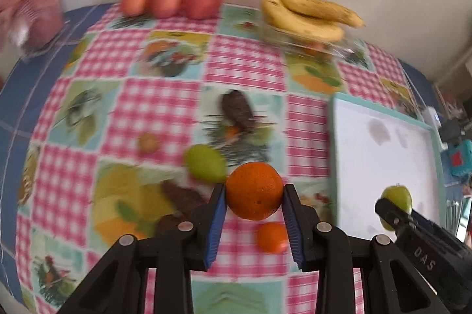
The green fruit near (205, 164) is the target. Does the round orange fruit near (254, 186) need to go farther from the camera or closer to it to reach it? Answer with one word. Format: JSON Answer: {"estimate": "farther"}
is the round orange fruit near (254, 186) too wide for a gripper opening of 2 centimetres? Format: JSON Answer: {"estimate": true}
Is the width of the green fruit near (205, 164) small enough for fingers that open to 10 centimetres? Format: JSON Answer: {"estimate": true}
